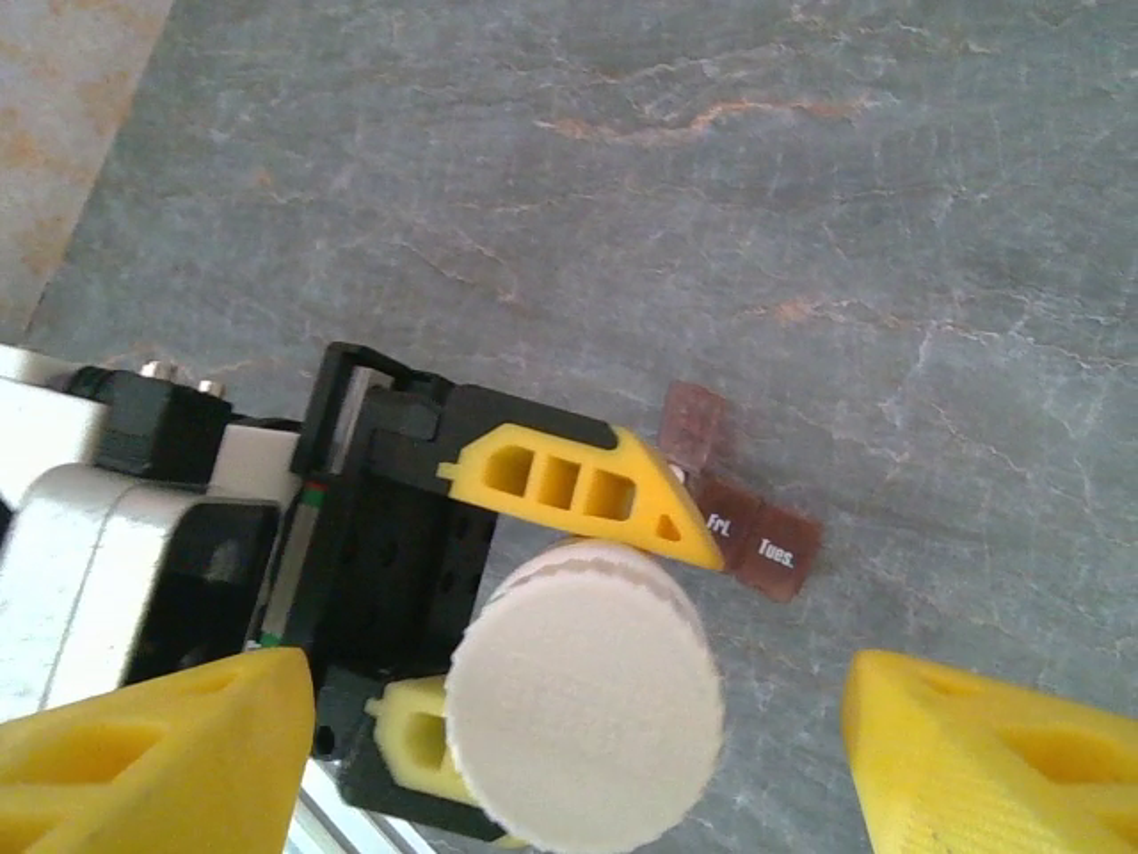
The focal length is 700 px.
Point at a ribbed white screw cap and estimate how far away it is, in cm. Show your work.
Pixel: (584, 692)
Endpoints: (445, 697), (722, 697)
Span in pixels = 722 - 445 = 277 px
True span ~ 3.9 cm
Distance from the camera = focal length * true span / span in pixels = 700 * 3.9 / 277 = 9.9 cm
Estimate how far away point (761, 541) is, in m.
0.313
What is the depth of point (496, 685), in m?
0.099
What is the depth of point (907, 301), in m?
0.317
